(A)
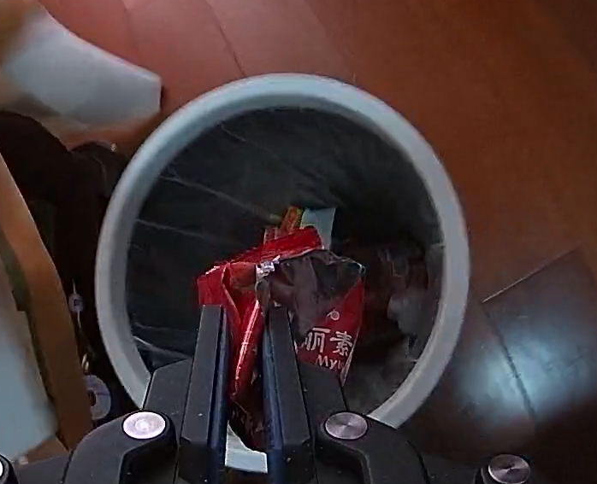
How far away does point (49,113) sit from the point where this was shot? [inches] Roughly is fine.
23
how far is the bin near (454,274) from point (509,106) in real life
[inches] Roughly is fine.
14
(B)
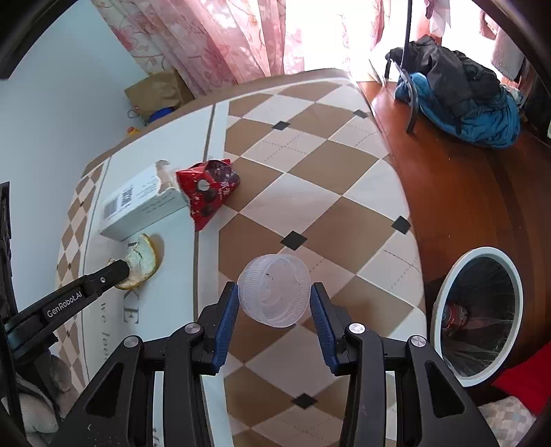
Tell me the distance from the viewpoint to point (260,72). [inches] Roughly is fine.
25
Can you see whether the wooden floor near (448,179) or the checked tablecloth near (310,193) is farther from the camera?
wooden floor
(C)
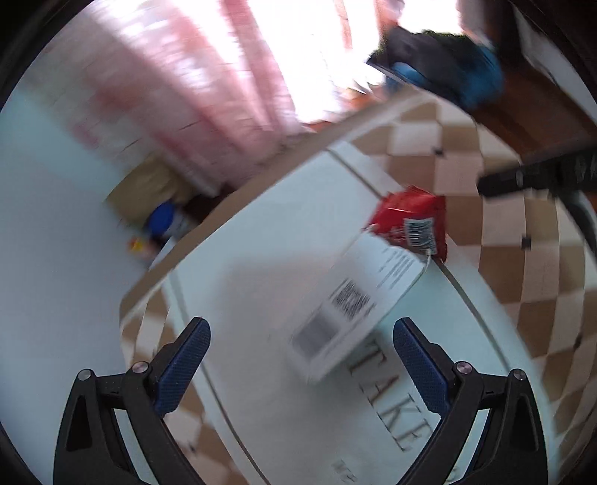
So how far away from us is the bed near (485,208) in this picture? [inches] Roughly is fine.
5
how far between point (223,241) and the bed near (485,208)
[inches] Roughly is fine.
9
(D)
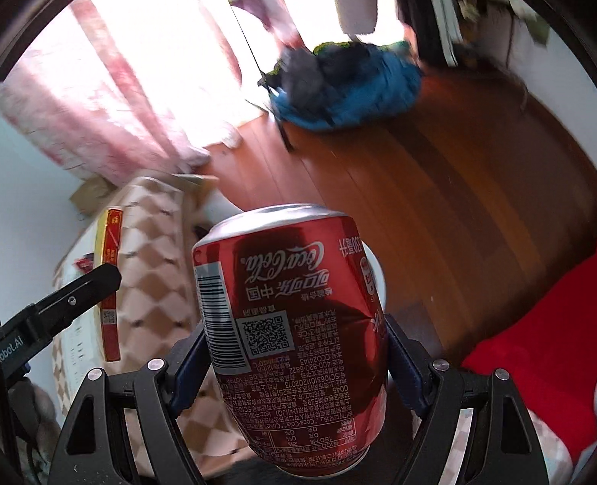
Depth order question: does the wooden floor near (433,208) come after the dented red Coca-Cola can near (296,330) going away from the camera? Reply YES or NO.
YES
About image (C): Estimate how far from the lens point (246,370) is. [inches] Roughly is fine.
6
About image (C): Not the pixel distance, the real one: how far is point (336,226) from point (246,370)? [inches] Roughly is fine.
5
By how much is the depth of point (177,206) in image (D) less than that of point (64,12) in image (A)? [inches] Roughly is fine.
12
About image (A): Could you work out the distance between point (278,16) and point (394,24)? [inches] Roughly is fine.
6
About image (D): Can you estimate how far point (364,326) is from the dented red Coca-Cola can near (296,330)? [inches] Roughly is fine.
1
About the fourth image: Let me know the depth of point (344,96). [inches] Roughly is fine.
28
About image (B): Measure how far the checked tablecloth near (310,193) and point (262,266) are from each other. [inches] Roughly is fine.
3
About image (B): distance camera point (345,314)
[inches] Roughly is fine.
3
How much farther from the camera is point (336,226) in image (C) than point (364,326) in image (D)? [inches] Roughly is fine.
4
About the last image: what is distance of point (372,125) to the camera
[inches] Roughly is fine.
34
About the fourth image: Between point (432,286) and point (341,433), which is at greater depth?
point (432,286)
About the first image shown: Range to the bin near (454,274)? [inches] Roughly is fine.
11
